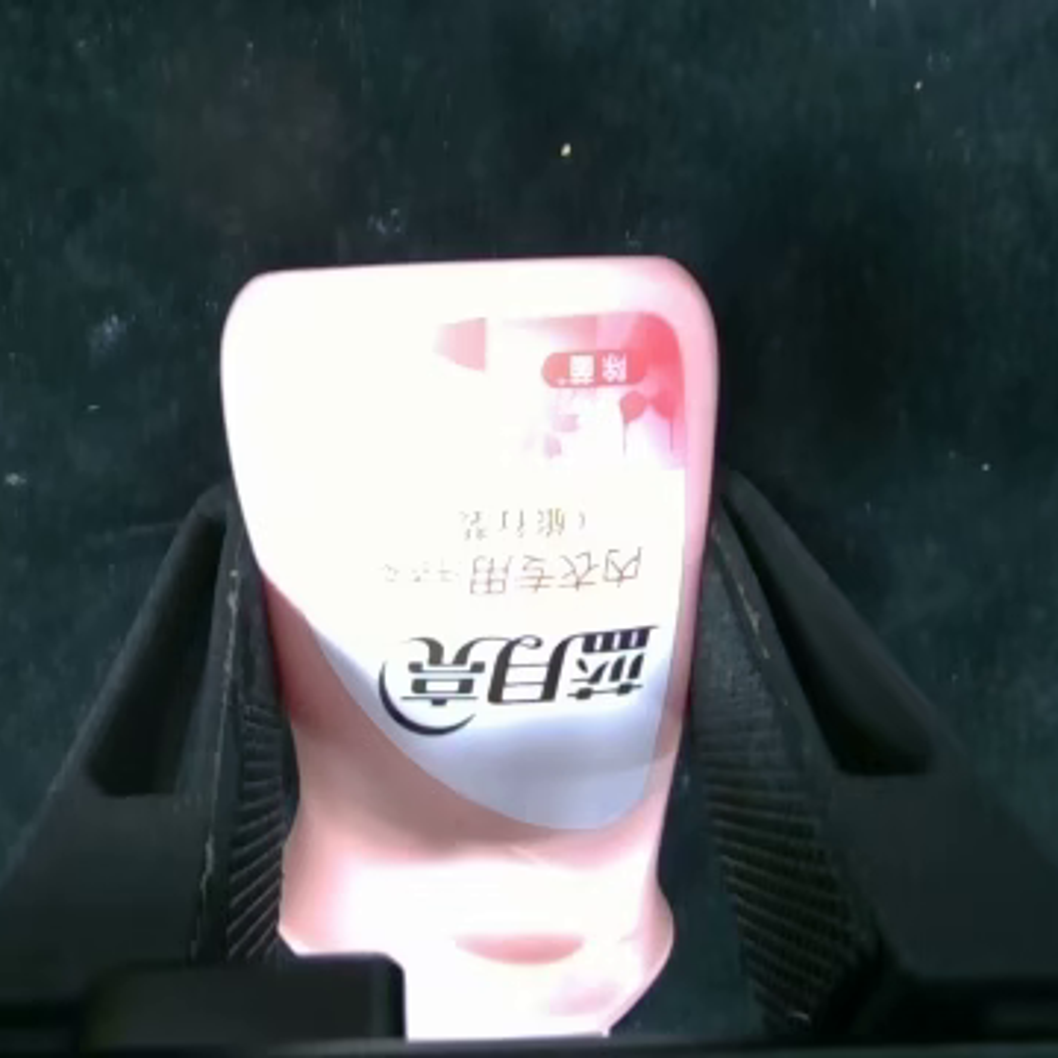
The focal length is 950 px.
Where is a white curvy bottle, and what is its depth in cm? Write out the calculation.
Location: (471, 401)
Edges: (274, 648), (689, 648)
Size in pixels = 689 − 274 = 415 px
Real size ≈ 4.3 cm
Depth = focal length × real size ÷ size in pixels = 950 × 4.3 ÷ 415 = 9.8 cm
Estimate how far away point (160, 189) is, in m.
0.11
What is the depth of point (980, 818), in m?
0.07
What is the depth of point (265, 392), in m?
0.09
